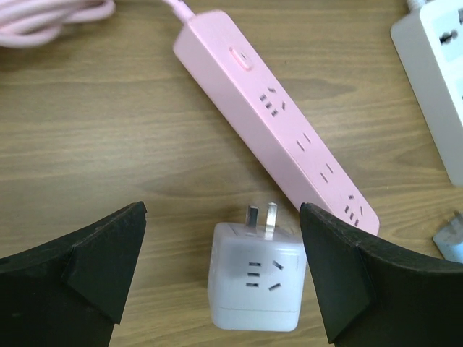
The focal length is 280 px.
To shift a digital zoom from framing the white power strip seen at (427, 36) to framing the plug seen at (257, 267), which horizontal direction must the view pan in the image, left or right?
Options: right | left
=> left
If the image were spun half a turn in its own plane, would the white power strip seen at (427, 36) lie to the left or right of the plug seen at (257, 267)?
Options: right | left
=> left
